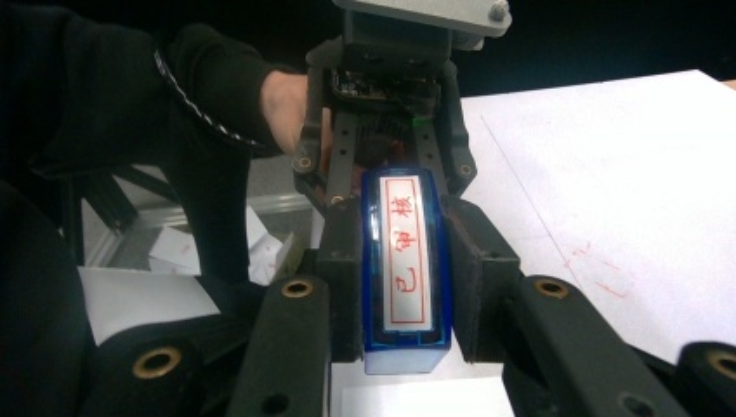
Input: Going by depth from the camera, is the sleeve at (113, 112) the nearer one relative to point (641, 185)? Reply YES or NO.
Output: YES.
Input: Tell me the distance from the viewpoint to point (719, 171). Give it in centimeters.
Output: Approximately 34.3 cm.
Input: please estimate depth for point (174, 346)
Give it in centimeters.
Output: 6.0 cm or so.
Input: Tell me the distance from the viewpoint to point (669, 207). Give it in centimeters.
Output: Approximately 31.8 cm.
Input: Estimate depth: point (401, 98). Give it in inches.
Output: Close to 6.7 in.
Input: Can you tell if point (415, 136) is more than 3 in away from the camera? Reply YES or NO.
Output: YES.
